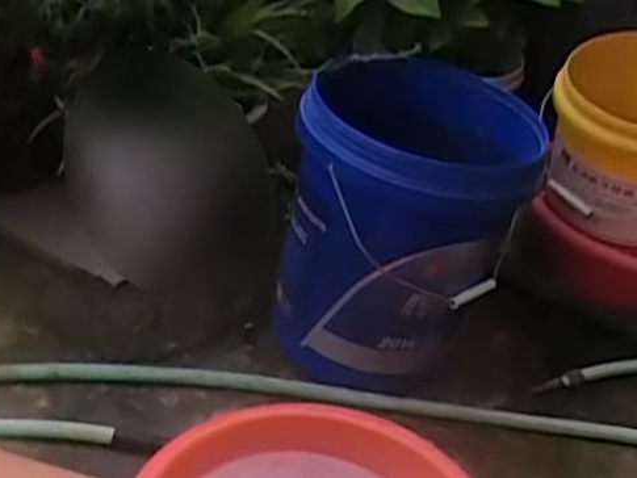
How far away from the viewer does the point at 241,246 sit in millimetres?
1198

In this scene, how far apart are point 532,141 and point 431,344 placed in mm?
346

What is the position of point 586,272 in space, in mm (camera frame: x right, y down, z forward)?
(393, 49, 1194)

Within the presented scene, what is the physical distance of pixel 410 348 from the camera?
1050 millimetres

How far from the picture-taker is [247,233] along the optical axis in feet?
3.878

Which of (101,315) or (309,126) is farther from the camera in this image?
(101,315)

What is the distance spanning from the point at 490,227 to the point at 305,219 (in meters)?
0.247

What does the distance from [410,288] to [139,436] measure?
1.249 ft

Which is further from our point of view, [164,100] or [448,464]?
[164,100]

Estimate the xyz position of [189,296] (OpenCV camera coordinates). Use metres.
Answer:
(-0.203, 0.090, 1.272)

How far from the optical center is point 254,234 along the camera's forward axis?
3.868ft

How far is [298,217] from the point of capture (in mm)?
1074

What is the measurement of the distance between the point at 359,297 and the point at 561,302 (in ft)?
1.389

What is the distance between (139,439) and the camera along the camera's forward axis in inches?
39.01

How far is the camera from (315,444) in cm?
88.7

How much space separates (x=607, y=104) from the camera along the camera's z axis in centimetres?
110.6

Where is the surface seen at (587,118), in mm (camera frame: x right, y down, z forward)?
(366, -163, 1106)

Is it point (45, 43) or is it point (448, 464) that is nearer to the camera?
point (448, 464)

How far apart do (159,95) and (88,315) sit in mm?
325

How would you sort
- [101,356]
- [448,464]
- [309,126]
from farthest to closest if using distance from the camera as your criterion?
[101,356]
[309,126]
[448,464]

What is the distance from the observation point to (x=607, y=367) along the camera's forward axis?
1151 mm

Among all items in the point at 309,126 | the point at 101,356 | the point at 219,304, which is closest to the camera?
the point at 309,126

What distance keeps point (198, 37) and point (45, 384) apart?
1.640 ft
